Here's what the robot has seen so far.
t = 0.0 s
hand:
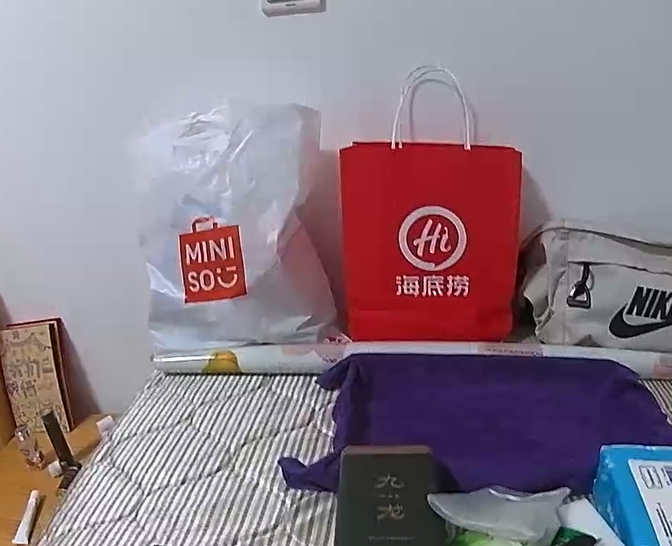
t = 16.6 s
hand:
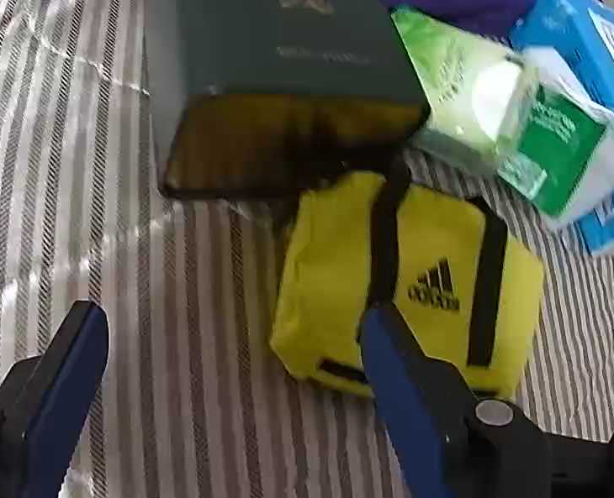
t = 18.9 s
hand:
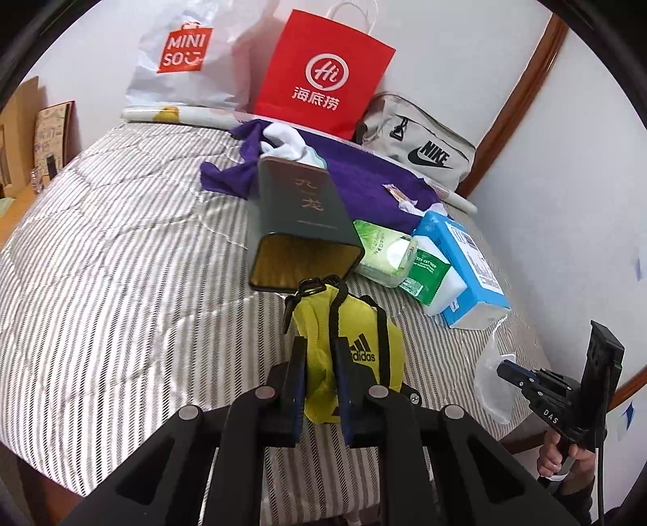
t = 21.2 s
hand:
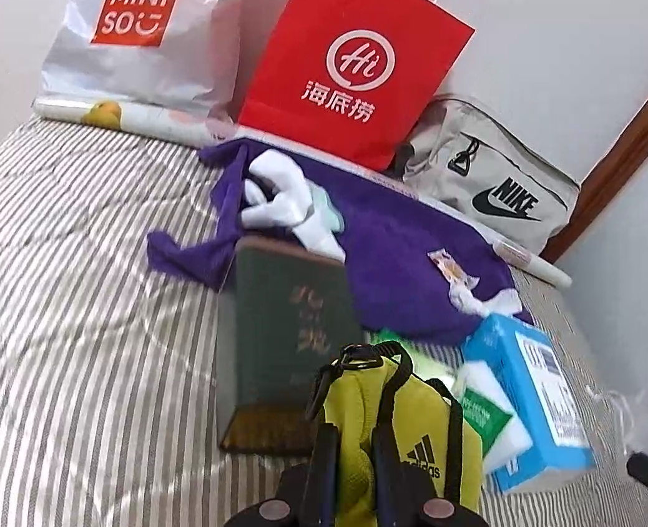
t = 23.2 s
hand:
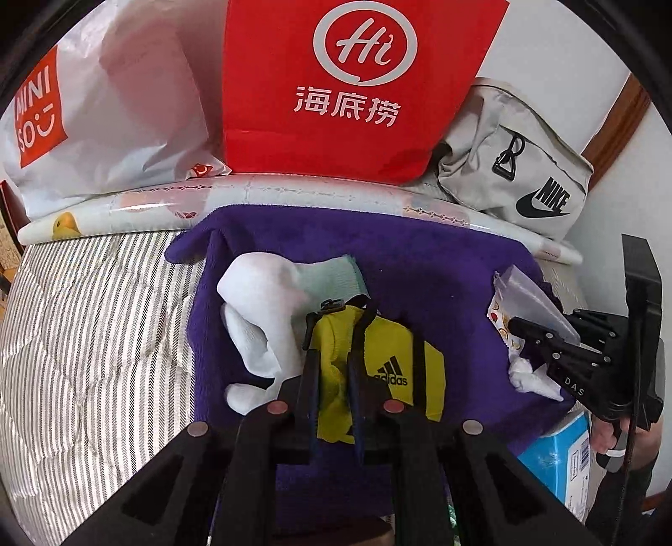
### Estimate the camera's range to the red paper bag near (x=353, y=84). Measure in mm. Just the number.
167

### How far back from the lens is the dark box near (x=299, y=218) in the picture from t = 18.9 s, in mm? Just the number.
171

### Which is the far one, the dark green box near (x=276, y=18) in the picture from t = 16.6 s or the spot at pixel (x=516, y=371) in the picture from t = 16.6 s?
spot at pixel (x=516, y=371) in the picture from t = 16.6 s

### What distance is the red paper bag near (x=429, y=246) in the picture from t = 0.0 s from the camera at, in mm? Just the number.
643

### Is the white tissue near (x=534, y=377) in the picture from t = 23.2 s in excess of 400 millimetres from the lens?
no

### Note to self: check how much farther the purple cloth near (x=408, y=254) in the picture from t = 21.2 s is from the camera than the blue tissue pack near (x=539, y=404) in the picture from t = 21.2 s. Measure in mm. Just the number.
181

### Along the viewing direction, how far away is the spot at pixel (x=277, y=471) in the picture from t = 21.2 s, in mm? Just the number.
197

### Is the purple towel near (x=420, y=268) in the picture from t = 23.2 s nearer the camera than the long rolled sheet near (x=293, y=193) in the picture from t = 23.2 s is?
no

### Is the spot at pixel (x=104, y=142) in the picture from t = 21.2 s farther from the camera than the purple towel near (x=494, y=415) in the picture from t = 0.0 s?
no

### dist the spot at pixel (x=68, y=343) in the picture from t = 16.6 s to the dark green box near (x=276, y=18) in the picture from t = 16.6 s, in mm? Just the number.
106

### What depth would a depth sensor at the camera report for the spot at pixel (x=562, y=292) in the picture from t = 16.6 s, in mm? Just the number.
238

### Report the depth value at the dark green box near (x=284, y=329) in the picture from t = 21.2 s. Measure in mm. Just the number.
196

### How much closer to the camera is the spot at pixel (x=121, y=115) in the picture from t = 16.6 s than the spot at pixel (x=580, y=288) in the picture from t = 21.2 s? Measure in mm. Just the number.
536

